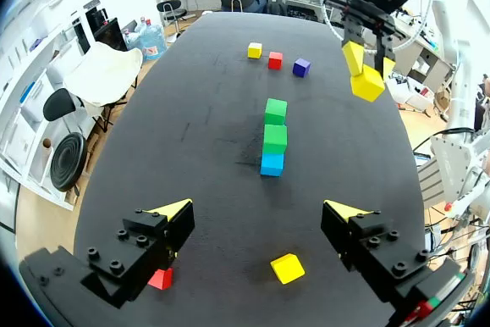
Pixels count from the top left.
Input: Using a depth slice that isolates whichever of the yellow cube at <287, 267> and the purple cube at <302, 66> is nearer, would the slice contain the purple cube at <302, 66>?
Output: no
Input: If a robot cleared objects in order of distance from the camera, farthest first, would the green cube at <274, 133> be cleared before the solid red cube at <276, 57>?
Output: no
